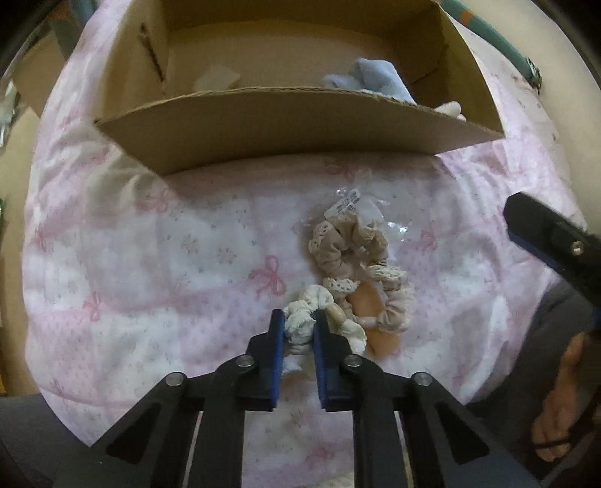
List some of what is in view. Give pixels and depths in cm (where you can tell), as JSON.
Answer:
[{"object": "box", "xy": [286, 128], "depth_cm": 11.0}, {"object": "pink bow-print quilt", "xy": [169, 244], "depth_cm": 12.4}, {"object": "white lace scrunchie", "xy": [304, 314]}]

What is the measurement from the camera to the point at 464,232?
0.168 metres

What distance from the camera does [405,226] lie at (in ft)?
0.521

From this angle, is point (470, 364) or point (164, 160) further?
point (470, 364)

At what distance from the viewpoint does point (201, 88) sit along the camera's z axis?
0.131m

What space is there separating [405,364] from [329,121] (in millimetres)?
160

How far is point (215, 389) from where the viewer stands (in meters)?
0.061

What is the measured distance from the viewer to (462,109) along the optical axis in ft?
0.502

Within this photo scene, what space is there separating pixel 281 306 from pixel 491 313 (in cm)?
20.3

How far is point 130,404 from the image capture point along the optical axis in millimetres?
92

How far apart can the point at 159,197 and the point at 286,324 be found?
0.112 m

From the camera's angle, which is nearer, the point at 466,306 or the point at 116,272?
the point at 116,272

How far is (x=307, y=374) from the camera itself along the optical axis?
0.109 meters

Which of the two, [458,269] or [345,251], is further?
[458,269]

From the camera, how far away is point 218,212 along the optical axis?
0.441 feet

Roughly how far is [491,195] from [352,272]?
0.709 ft

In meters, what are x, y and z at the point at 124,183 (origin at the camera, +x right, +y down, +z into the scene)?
(-0.120, -0.050, 0.122)

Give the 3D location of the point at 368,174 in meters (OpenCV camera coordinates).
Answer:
(0.053, -0.061, 0.161)
